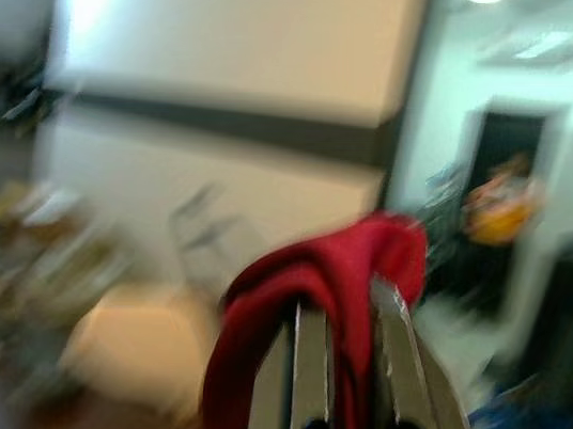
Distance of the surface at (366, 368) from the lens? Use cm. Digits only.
7.7
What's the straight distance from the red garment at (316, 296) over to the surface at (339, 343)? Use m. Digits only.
0.010
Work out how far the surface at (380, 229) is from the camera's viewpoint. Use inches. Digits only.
4.4
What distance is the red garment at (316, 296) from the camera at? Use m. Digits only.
0.085
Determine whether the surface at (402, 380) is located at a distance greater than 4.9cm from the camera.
yes
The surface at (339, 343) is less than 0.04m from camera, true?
no
